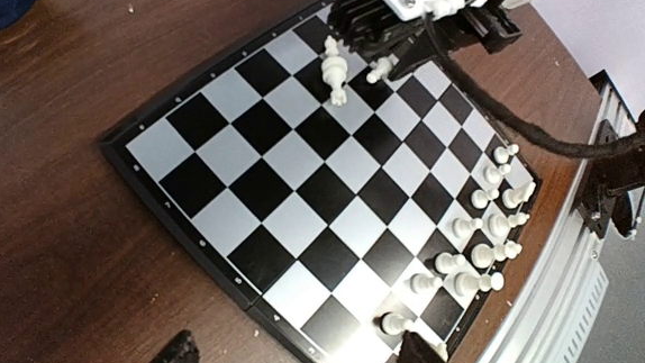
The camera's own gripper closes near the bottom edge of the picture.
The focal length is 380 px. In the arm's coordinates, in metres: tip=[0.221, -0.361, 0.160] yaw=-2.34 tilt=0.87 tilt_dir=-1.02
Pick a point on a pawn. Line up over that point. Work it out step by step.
Pawn: at (501, 155)
Where the gripper would land: (233, 325)
Gap right in the image ≈ 0.231 m
Gap up in the image ≈ 0.137 m
Image right, in the arm's axes = (cos(yaw), sin(yaw)) = (cos(-2.34), sin(-2.34)) = (-0.696, -0.718)
Image up, in the arm's axes = (-sin(yaw), cos(yaw)) = (0.718, -0.696)
Move = gap right × image right + gap up × image up = 0.231 × (-0.696, -0.718) + 0.137 × (0.718, -0.696) = (-0.062, -0.261) m
New position = tip + move = (0.221, -0.361) + (-0.062, -0.261) = (0.159, -0.622) m
Distance to move = √((-0.062)² + (-0.261)²) = 0.268 m
Lined up before the move (within 0.02 m)? 0.268 ≥ 0.02, so no
